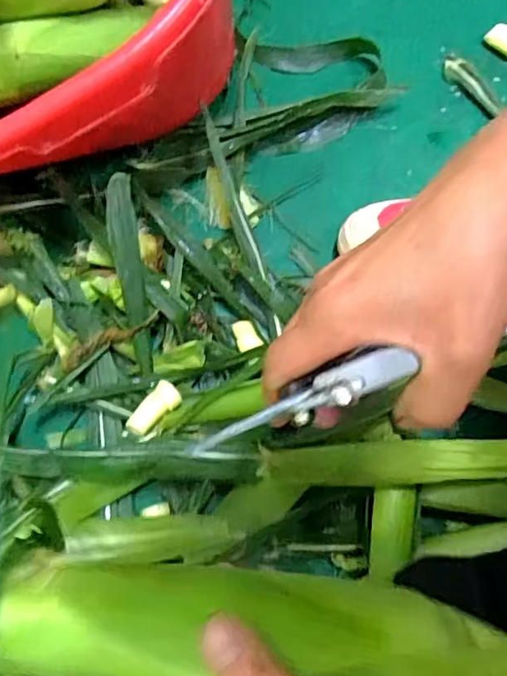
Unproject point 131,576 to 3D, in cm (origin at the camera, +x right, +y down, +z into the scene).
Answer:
(-5.5, 10.4, 24.3)

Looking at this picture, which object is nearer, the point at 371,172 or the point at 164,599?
the point at 164,599

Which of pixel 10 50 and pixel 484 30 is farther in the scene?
pixel 484 30

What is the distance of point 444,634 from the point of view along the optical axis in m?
0.264

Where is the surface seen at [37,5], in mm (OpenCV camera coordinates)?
(-161, -248, 378)

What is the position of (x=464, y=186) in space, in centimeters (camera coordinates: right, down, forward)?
(8.3, -6.1, 22.5)

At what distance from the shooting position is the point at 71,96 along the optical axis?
1.184ft

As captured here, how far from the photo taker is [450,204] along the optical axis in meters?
0.224

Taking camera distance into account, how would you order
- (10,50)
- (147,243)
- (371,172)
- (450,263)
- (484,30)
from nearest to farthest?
1. (450,263)
2. (10,50)
3. (147,243)
4. (371,172)
5. (484,30)

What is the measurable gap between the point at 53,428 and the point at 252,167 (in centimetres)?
32.6

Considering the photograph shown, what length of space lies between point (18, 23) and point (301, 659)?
0.443m

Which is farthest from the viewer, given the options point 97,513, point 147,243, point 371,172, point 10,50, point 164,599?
point 371,172

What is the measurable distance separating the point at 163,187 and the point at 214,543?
33.8 centimetres

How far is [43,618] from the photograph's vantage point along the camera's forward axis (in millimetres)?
221

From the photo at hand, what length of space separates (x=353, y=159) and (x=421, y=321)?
1.307 ft

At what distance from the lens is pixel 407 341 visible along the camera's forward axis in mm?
222

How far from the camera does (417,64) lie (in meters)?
0.600

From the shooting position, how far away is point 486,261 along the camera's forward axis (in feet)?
0.708

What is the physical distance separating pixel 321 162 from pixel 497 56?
0.233 meters

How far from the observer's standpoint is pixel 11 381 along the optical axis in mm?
465

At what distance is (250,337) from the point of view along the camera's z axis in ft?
1.646

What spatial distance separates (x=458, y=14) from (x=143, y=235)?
17.78 inches

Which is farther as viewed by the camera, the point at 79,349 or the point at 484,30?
the point at 484,30
